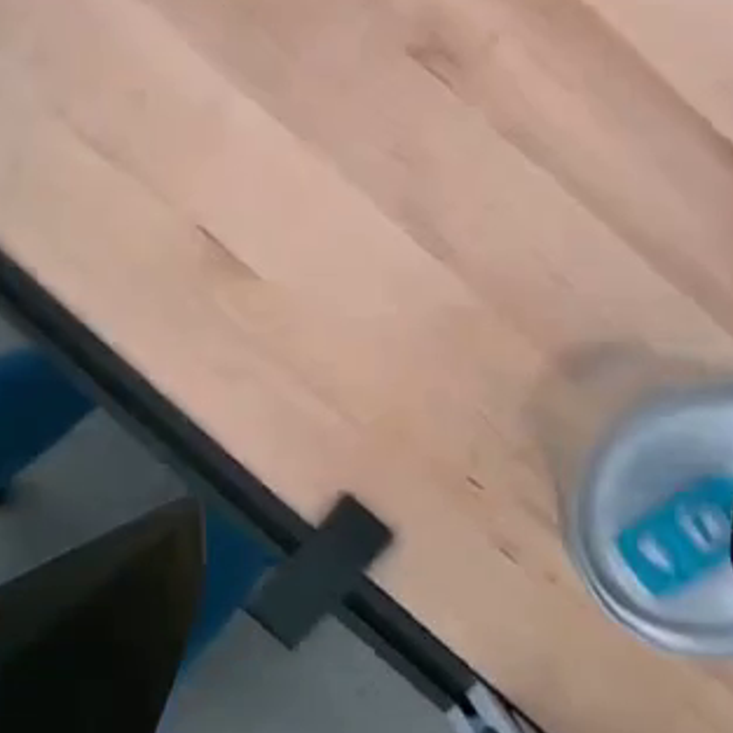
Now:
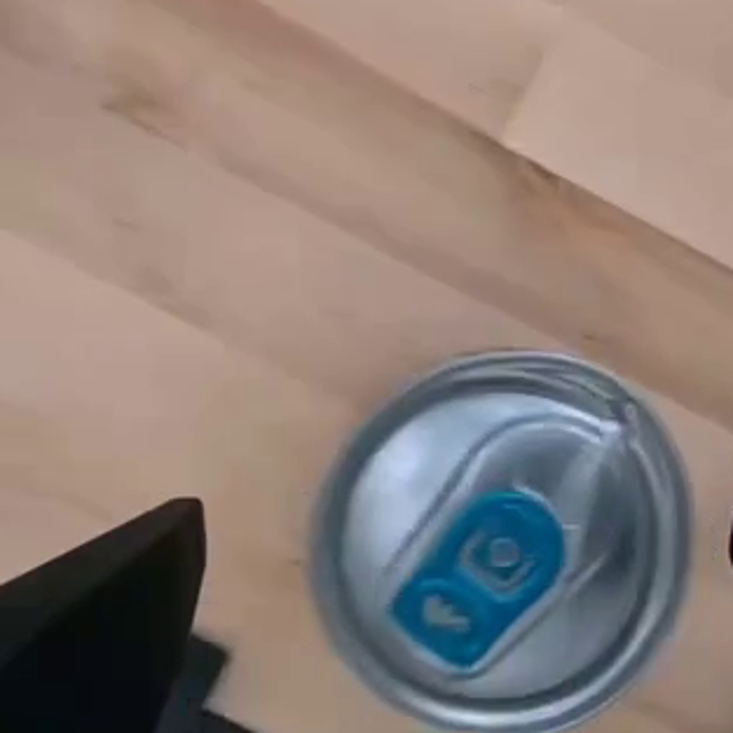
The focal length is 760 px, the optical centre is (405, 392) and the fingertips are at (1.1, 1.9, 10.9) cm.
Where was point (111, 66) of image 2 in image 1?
[421, 16]
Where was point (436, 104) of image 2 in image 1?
[698, 110]
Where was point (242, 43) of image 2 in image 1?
[539, 18]
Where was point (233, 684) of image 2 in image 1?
[391, 562]
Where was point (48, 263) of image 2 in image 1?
[329, 176]
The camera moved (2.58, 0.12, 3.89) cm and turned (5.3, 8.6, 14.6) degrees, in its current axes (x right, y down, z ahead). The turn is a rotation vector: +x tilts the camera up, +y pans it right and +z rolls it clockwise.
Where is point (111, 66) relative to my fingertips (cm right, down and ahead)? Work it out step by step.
Match in image 1: (421, 16)
Lens distortion: small
Corrected for the turn = (421, 16) rotated by (-5.3, -8.6, -14.6) degrees = (224, 116)
Disparity in x = 224 - 111 = 113 px
Pixels from centre = 224 - 405 = -181 px
Depth = (focal length * move right - pixels from centre * move ahead) / disparity = (760 * 2.58 - (-181) * 3.89) / 113 = (1960.8 - (-704.09)) / 113 = 2664.89 / 113 = 23.6 cm
Right of the camera ≈ -9.2 cm
Down from the camera ≈ -10.2 cm
Offset = (right, down, depth) - fingertips = (-9.2, -10.2, 23.6) - (1.1, 1.9, 10.9) = (-10.3, -12.1, 12.7) cm
Between the fingers? no
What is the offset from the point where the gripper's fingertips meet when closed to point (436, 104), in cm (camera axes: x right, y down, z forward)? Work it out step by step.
Match in image 1: (698, 110)
Lens distortion: small
Corrected for the turn = (698, 110) rotated by (-5.3, -8.6, -14.6) degrees = (502, 150)
Disparity in x = 502 - 436 = 66 px
Pixels from centre = 502 - 405 = 97 px
Depth = (focal length * move right - pixels from centre * move ahead) / disparity = (760 * 2.58 - 97 * 3.89) / 66 = (1960.8 - 377.33) / 66 = 1583.47 / 66 = 24.0 cm
Right of the camera = (x - centre x) * depth / focal length = (436 - 405) * 24.0 / 760 = 1.0 cm
Down from the camera = (y - centre y) * depth / focal length = (104 - 392) * 24.0 / 760 = -9.1 cm
Offset = (right, down, depth) - fingertips = (1.0, -9.1, 24.0) - (1.1, 1.9, 10.9) = (-0.1, -11.0, 13.1) cm
Between the fingers? no
